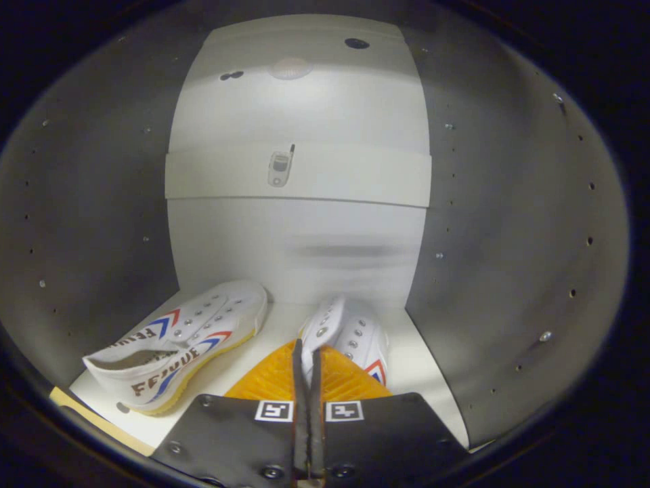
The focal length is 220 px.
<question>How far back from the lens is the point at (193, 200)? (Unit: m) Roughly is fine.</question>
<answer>~0.25 m.</answer>
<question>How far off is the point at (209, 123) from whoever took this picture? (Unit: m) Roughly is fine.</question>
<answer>~0.22 m.</answer>
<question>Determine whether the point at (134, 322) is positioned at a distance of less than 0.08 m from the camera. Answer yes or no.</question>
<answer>No.</answer>
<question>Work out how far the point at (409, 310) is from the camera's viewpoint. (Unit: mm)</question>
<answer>~271 mm.</answer>
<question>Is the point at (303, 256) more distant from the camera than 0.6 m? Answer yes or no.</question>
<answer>No.</answer>
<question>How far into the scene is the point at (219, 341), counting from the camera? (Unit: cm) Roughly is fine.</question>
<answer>~16 cm.</answer>
